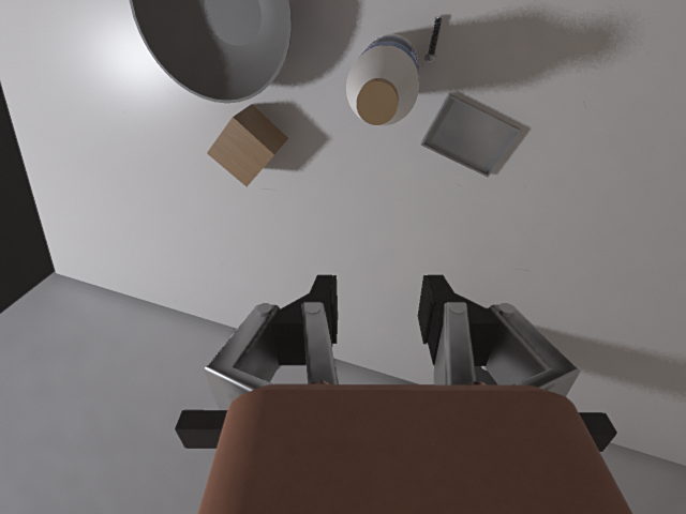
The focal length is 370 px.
Query: Tell me whether the tray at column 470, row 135 is left or right of the end effector.
Result: Should be right.
Query: Estimate the distance between the fingertips and the bolt. [mm]
Result: About 338mm.
Query: How far is the fingertip position from the bottle in mm?
Result: My estimate: 180mm.
Query: Left or right of the gripper: the bowl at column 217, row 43?
Result: Easy: left.
Query: I want to know the distance between the gripper fingertips and the spot at column 417, row 36. [mm]
Result: 347mm, roughly.
Query: how much distance between gripper fingers and the block
[mm]
Result: approx 334mm
